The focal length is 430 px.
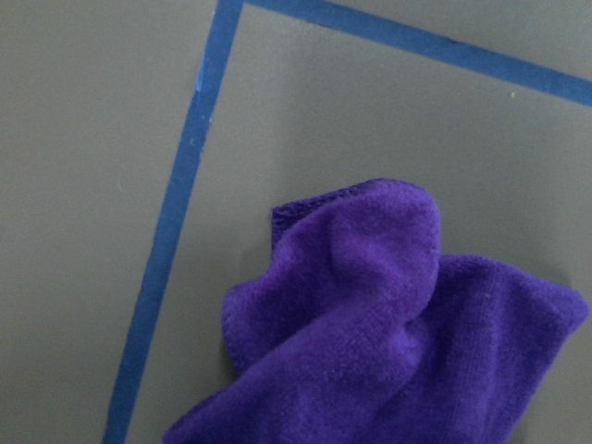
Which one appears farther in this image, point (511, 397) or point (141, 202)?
point (141, 202)

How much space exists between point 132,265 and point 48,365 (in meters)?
0.054

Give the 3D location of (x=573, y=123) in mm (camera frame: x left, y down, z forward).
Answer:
(-117, -41, 181)

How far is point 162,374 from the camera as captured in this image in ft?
0.584

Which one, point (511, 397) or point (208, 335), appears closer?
point (511, 397)

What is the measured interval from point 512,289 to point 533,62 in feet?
0.318

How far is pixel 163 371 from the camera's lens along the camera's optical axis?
0.584 feet

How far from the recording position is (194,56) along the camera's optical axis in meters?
0.172

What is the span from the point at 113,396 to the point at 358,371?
10.8cm

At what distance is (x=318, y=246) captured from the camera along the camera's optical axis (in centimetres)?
15.3

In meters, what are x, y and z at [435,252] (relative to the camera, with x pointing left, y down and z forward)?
(-0.047, 0.011, 0.145)

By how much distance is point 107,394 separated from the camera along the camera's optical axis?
0.582ft

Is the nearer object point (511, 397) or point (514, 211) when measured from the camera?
point (511, 397)

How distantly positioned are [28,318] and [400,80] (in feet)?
0.596

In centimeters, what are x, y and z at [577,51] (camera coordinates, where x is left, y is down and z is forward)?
(-11.9, -7.2, 18.0)

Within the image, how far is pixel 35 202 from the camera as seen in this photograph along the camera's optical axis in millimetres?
172

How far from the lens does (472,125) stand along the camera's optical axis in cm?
17.9

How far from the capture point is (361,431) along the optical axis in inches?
5.67

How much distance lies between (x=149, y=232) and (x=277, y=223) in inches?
2.07

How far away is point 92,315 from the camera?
17.5 cm

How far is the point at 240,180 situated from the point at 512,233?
117 millimetres
